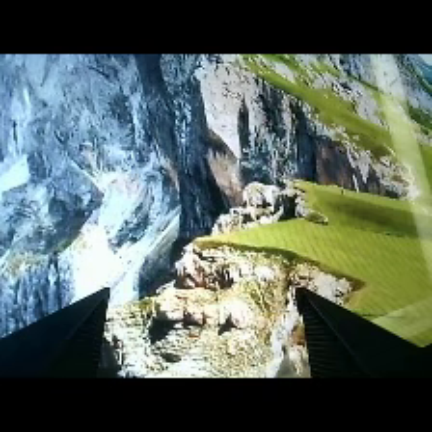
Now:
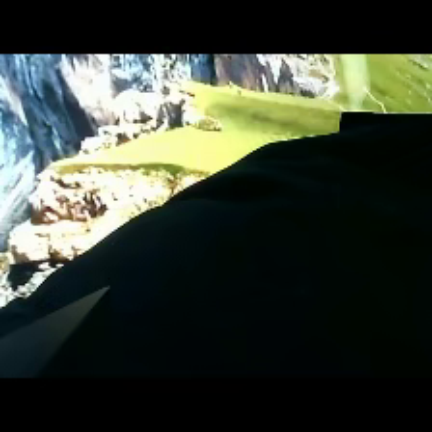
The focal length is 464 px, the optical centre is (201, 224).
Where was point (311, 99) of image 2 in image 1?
[395, 197]
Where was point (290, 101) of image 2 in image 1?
[377, 197]
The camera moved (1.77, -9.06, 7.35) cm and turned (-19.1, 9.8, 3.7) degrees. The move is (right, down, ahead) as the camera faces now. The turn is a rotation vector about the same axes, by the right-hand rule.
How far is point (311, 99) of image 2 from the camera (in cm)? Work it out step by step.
Same point in image 1: (395, 197)
Lens distortion: small
Corrected for the turn = (395, 197) rotated by (19.1, -9.8, -3.7) degrees = (311, 28)
Parallax in y = 28 - 99 = -71 px
Pixels from centre = 28 - 224 = -196 px
Depth = (focal length × move down - pixels from centre × move ahead) / parallax = (464 × (-9.06) - (-196) × 7.35) / (-71) = (-4203.84 - (-1440.6)) / (-71) = -2763.24 / (-71) = 38.9 cm
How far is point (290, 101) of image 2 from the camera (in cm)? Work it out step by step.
Same point in image 1: (377, 197)
Lens distortion: small
Corrected for the turn = (377, 197) rotated by (19.1, -9.8, -3.7) degrees = (293, 28)
Parallax in y = 28 - 101 = -73 px
Pixels from centre = 28 - 224 = -196 px
Depth = (focal length × move down - pixels from centre × move ahead) / parallax = (464 × (-9.06) - (-196) × 7.35) / (-73) = (-4203.84 - (-1440.6)) / (-73) = -2763.24 / (-73) = 37.9 cm
